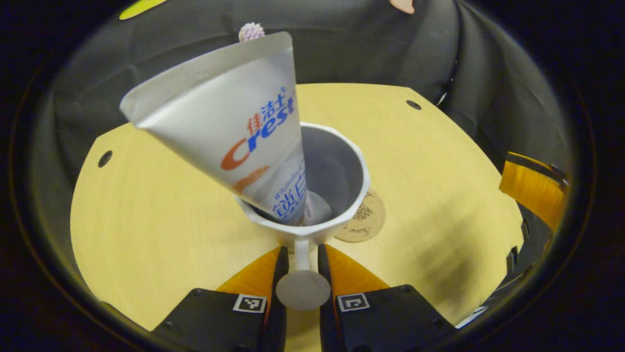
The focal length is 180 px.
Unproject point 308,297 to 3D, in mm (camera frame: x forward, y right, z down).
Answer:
(70, -1, 68)

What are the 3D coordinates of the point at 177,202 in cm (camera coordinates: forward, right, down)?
(18.8, -17.7, 4.1)

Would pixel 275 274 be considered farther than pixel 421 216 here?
No

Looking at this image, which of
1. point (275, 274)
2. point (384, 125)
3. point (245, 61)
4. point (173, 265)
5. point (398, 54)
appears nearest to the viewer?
point (245, 61)

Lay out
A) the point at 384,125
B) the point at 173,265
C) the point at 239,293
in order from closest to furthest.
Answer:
1. the point at 239,293
2. the point at 173,265
3. the point at 384,125

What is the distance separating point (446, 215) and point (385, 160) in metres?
0.144

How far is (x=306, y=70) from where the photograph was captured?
1.542 ft

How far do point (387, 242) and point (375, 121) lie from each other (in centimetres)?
26.4

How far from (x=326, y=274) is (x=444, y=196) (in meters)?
0.252

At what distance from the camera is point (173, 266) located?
137mm

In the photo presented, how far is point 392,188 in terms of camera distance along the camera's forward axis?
23.5 cm

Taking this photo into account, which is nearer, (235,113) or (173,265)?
(235,113)

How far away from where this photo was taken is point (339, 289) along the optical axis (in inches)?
2.98

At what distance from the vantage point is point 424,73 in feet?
1.708

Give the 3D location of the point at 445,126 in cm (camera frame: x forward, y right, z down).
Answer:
(38.1, 37.4, -14.9)

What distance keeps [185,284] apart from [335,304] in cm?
18.1

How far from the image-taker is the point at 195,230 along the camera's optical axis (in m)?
0.172

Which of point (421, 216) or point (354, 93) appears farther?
point (354, 93)

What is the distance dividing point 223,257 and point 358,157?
0.586ft

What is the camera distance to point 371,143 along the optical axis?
0.952ft

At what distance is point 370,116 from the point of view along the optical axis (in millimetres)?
348

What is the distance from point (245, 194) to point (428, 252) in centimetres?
23.2

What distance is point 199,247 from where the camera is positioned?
6.34 inches
